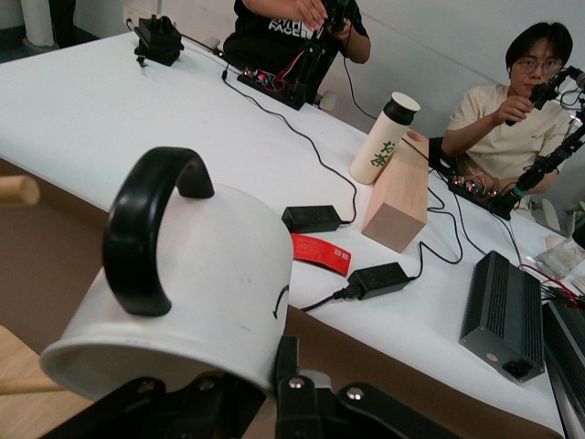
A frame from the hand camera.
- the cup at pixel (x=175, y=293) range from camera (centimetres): 11.2
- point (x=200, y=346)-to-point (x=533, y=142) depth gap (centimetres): 112.4
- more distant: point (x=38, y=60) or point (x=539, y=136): point (x=539, y=136)
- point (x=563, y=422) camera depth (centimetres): 57.4
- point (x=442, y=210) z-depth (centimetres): 89.6
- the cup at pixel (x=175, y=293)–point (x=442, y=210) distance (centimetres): 88.7
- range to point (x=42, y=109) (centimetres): 62.5
